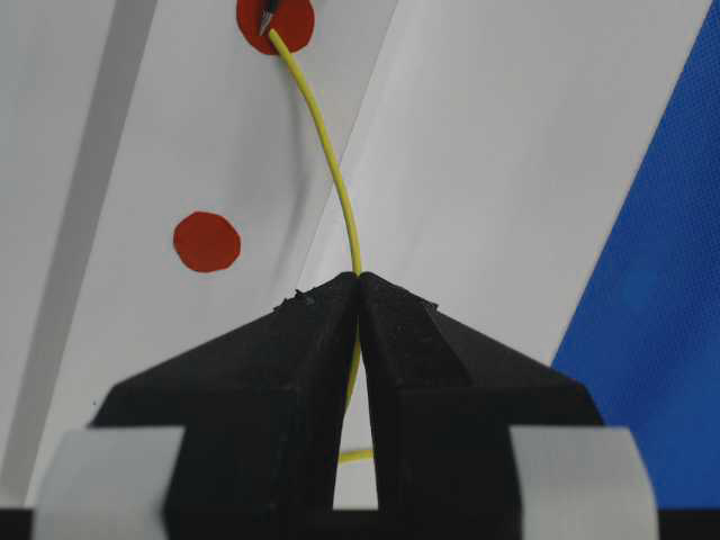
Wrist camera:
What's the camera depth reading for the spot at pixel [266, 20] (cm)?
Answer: 16.0 cm
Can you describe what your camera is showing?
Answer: Dark gripper fingers with pale blocks at their sides are closed around a thin yellow cable, over a white surface with red dots and a blue area to the right.
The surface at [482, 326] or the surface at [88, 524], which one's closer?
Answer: The surface at [88, 524]
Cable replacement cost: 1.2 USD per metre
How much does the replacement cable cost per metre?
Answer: 1.2 USD
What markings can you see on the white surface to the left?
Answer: It has round red dots and a grey stripe.
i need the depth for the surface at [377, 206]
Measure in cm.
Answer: 21.3 cm
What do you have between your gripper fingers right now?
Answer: a thin yellow cable
